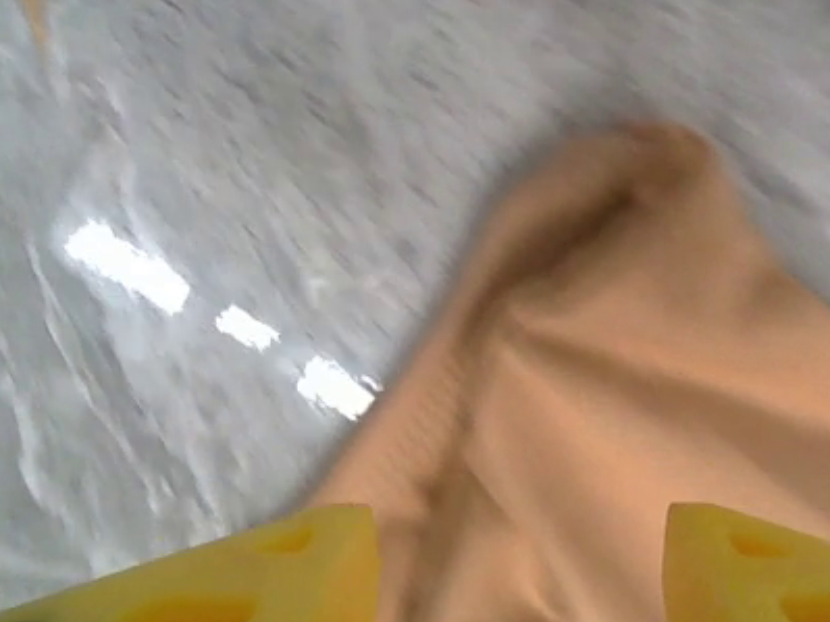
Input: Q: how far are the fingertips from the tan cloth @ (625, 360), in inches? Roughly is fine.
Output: 2 inches
